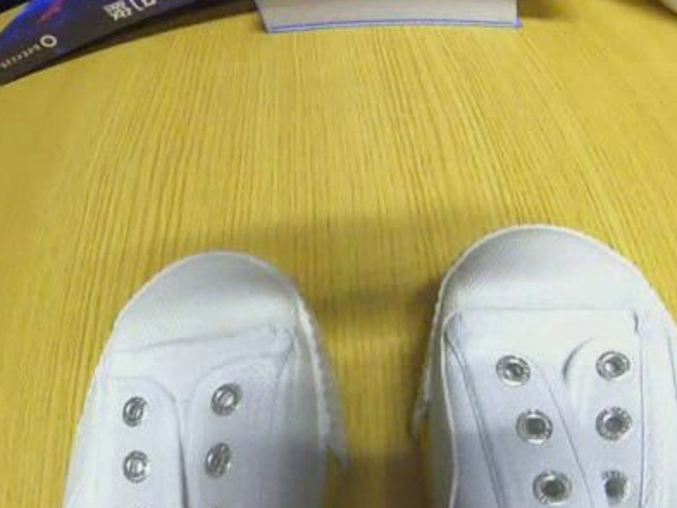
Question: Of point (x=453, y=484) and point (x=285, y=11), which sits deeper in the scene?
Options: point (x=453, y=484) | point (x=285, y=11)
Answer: point (x=285, y=11)

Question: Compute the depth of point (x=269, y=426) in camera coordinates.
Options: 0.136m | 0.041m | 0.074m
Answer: 0.136m

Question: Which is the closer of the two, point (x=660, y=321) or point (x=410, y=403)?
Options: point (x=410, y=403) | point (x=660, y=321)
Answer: point (x=660, y=321)

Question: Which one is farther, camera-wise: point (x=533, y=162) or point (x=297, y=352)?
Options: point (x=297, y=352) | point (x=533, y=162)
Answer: point (x=533, y=162)

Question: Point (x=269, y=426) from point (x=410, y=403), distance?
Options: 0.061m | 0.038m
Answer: 0.061m

